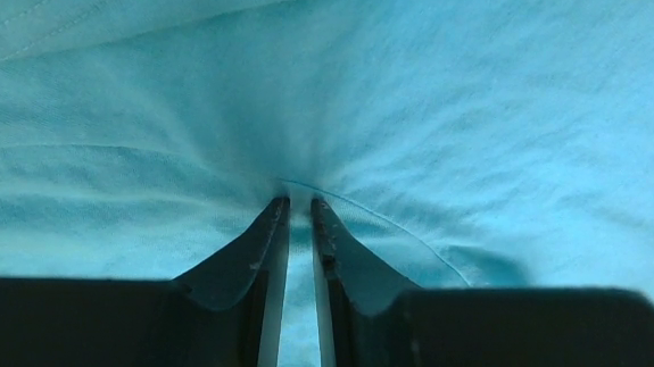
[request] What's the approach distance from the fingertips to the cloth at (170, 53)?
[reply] Approximately 1.0 centimeters.
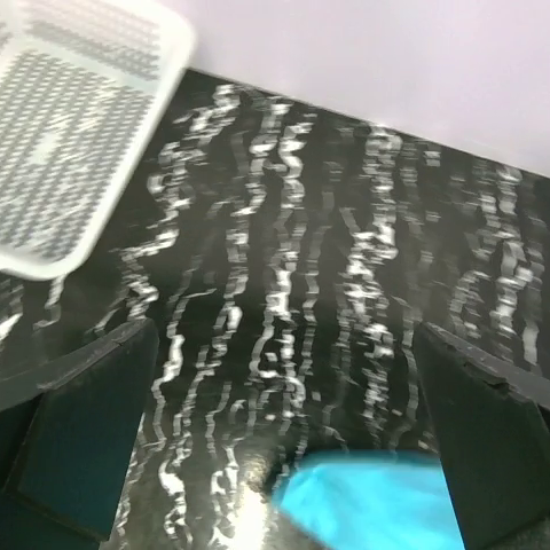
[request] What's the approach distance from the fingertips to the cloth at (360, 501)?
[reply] Approximately 4.2 centimeters.
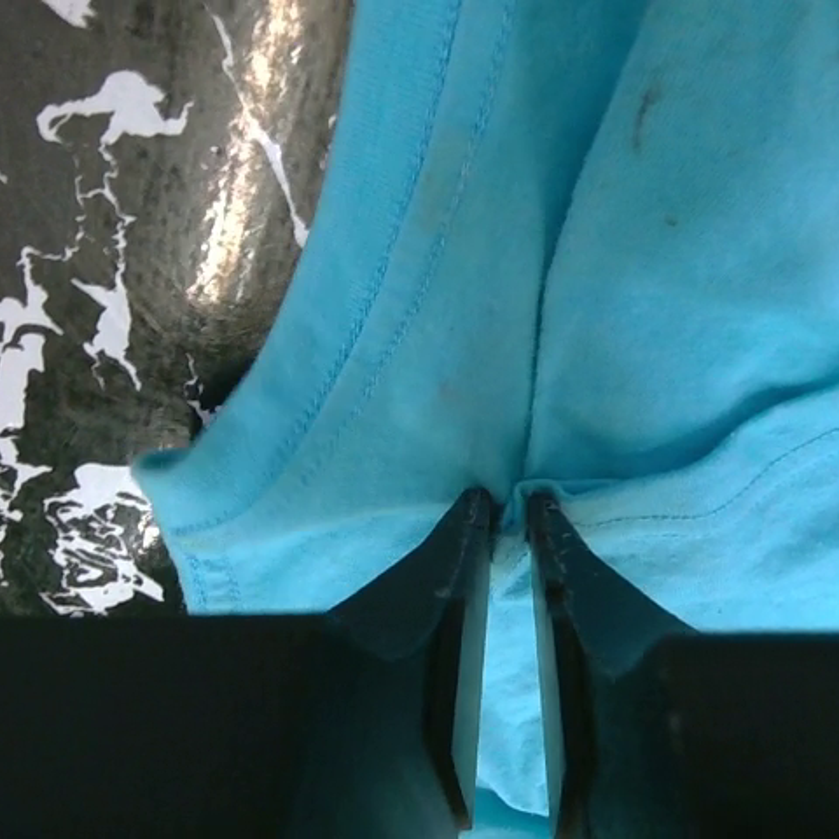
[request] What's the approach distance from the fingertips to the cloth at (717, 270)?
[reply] Approximately 1.8 centimeters.
